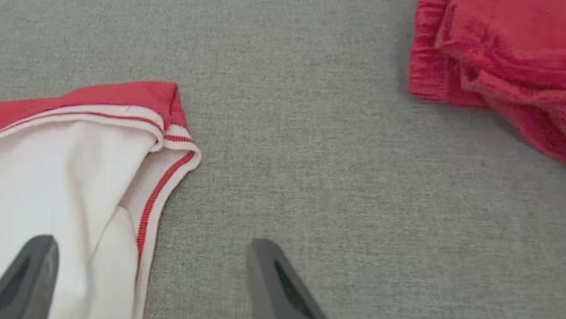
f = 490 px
(1) What is the distance between the camera and the spot at (384,235)?
Solution: Approx. 21.5 cm.
(2) What distance is the spot at (545,293) from the camera at?
Solution: Approx. 21.1 cm.
(3) Could you estimate how far the spot at (179,302) is from the camera?
Solution: Approx. 18.3 cm.
(4) Which is at a greater distance from the camera, the spot at (324,64) or the spot at (129,181)?
Solution: The spot at (324,64).
(5) In this picture, how far from the camera is the spot at (525,141)?
Solution: Approx. 25.9 cm.
(6) Compute the norm of the vector from the spot at (545,293) to the spot at (324,64).
Solution: Approx. 14.3 cm.
(7) depth of the spot at (497,301)
Solution: Approx. 20.6 cm.
